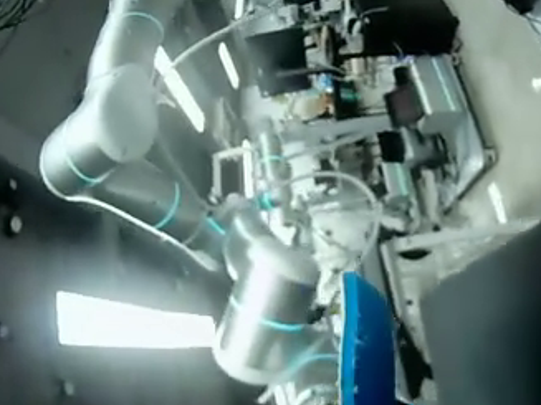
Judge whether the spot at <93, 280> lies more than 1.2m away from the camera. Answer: Yep
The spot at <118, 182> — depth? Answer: Approx. 0.49m
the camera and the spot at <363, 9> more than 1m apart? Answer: Yep
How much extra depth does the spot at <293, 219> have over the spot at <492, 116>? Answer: Approx. 0.66m
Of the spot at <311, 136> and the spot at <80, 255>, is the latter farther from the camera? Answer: Yep
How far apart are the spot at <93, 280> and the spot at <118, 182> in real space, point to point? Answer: Approx. 2.82m
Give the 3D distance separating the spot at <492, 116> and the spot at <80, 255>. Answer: Approx. 3.15m
